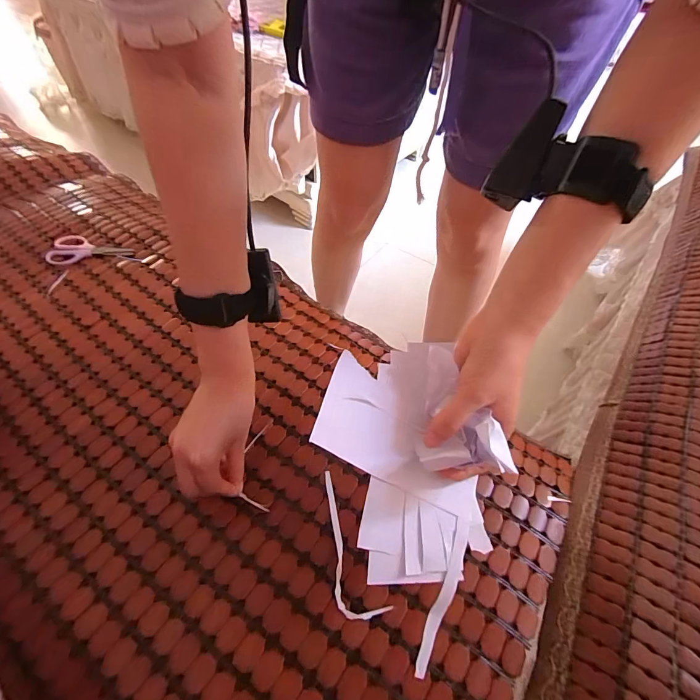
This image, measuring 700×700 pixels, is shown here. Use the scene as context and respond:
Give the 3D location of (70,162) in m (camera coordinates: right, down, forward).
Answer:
(-0.544, -0.366, 0.725)

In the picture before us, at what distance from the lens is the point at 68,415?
0.395m

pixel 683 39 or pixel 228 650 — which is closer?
pixel 683 39

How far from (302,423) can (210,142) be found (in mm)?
265

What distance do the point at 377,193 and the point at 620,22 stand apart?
0.982 feet

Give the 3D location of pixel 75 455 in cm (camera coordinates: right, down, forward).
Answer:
(-27.3, 10.5, 36.9)

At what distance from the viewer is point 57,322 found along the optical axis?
0.468 metres

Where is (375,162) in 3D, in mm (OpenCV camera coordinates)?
(35, -260, 516)

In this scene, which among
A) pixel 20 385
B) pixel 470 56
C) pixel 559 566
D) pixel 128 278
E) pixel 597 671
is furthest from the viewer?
pixel 128 278

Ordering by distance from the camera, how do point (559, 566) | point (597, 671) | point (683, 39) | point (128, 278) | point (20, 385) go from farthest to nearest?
point (128, 278) > point (20, 385) > point (559, 566) > point (597, 671) > point (683, 39)

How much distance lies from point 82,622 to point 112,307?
347 millimetres

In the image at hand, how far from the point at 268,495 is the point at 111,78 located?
1.702 metres

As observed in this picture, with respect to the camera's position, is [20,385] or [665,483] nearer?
[665,483]

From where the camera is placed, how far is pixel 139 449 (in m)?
0.375

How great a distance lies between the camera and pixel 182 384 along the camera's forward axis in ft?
1.385

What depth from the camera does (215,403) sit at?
1.044 ft

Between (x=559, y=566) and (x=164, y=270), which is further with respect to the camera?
(x=164, y=270)

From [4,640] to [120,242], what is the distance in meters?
0.482

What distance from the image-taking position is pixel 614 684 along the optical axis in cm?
26.8

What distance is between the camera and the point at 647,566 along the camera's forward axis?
1.046ft

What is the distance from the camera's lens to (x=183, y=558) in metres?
0.319

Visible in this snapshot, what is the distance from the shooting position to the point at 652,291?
2.022ft

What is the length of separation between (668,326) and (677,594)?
36.3 cm
